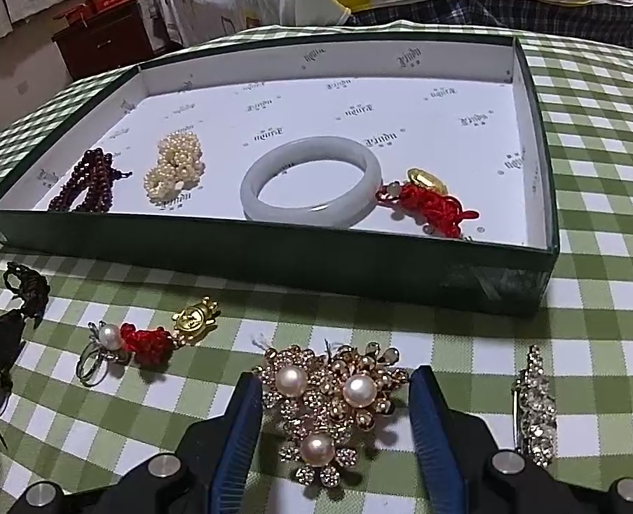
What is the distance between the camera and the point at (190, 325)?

About 16.1 cm from the camera.

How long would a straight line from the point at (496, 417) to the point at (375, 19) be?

It comes to 54.6 cm.

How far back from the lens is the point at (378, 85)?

Maybe 28.7 cm.

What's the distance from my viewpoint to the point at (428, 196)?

It's about 17.7 cm away.

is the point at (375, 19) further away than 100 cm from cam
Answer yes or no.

no

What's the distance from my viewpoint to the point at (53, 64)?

The point at (53, 64) sits about 196.9 cm away.

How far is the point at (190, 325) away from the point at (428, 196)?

Somewhere around 11.1 cm.

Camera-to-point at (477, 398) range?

Estimated at 12.5 cm.

